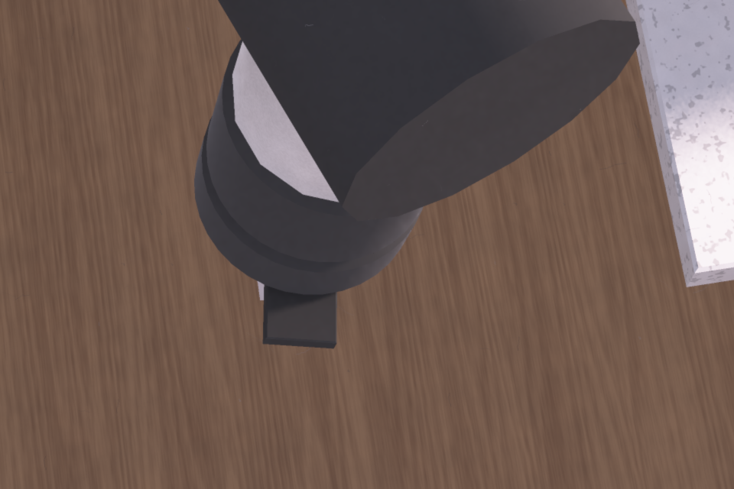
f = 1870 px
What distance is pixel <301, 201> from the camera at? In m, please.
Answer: 0.52 m
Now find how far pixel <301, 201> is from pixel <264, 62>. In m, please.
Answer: 0.07 m
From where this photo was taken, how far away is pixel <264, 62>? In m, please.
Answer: 0.45 m
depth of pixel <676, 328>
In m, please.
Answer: 1.74 m
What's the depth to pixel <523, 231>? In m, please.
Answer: 1.77 m
